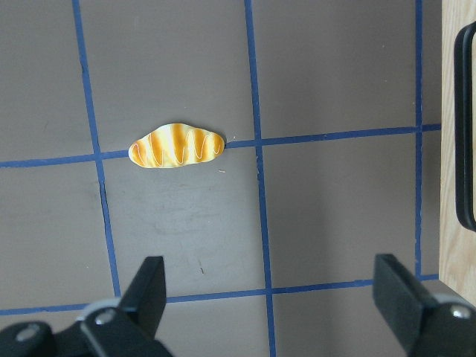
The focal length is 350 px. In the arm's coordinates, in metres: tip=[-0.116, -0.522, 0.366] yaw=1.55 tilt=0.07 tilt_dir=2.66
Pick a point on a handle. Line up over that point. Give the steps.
Handle: at (463, 44)
Where the gripper would land: (249, 169)
Error right in the image ≈ 0.192 m
Error up in the image ≈ 0.134 m
Image right, in the arm's axes = (cos(yaw), sin(yaw)) = (cos(1.55), sin(1.55)) = (0.021, 1.000)
Image up, in the arm's axes = (-sin(yaw), cos(yaw)) = (-1.000, 0.021)
Move = error right × image right + error up × image up = 0.192 × (0.021, 1.000) + 0.134 × (-1.000, 0.021) = (-0.130, 0.195) m
Goal = tip + move = (-0.116, -0.522) + (-0.130, 0.195) = (-0.246, -0.327) m
Length of the move = √((-0.130)² + 0.195²) = 0.234 m
Lined up to begin with (within 0.02 m)? 0.234 ≥ 0.02, so no
